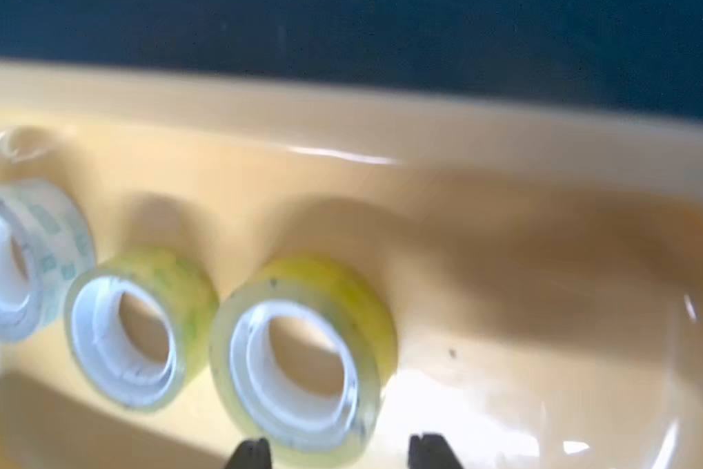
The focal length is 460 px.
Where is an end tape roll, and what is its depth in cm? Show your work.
Pixel: (319, 429)
Opposite edges: (213, 327), (382, 387)
Span in pixels = sqrt((382 - 213)^2 + (387 - 327)^2) = 179 px
Actual span: about 4.2 cm
Distance from the camera = focal length * actual span / span in pixels = 460 * 4.2 / 179 = 10.8 cm
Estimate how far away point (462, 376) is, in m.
0.111
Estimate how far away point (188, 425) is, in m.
0.147
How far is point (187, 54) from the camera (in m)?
0.119
